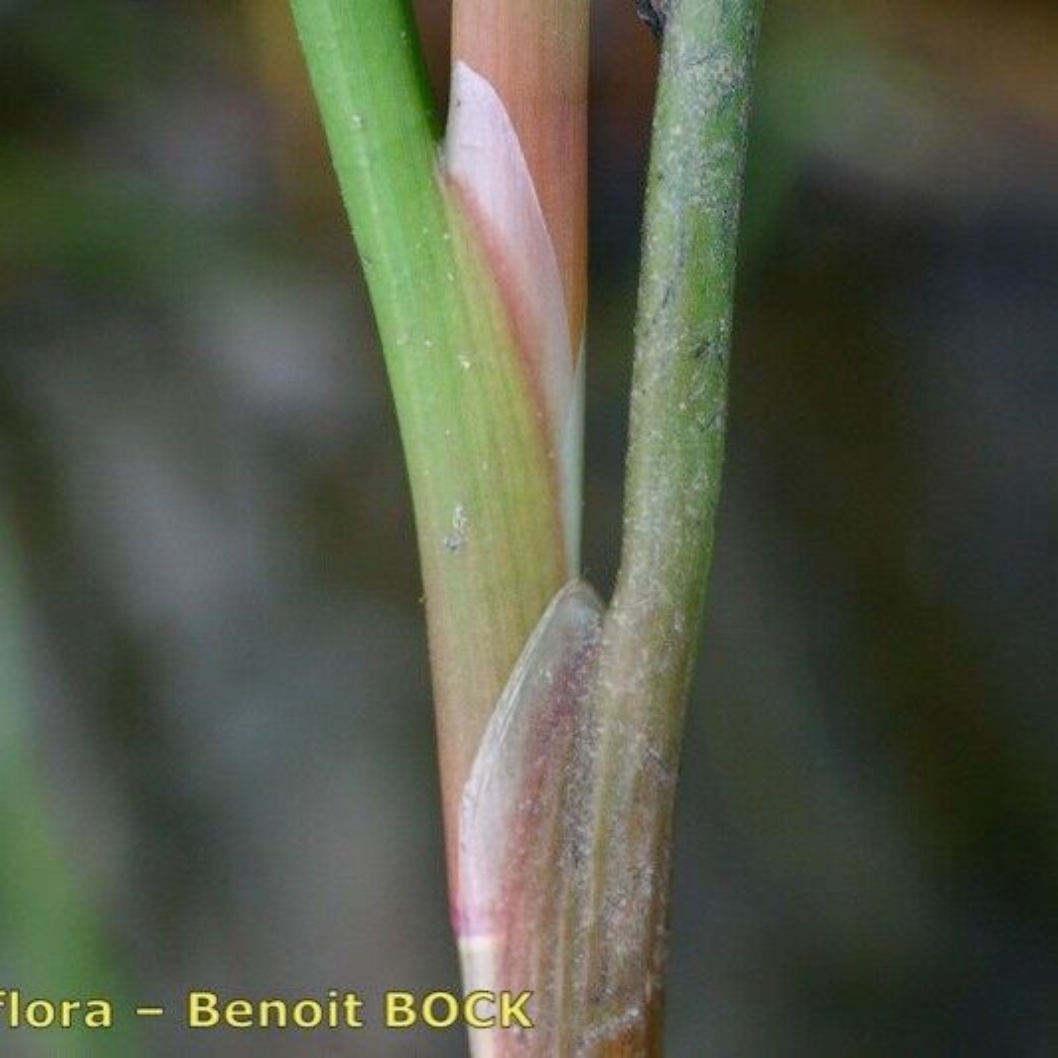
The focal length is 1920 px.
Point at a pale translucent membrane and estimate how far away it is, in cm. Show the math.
Pixel: (521, 264)
Opposite edges: (461, 62), (576, 566)
Size in pixels = √((576 - 461)² + (566 - 62)²) = 517 px
Physical size ≈ 1.2 cm
Distance from the camera = focal length × physical size / size in pixels = 1920 × 1.2 / 517 = 4.5 cm
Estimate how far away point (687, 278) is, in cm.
4.2
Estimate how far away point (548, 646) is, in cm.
4.5
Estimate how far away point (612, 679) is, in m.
0.044
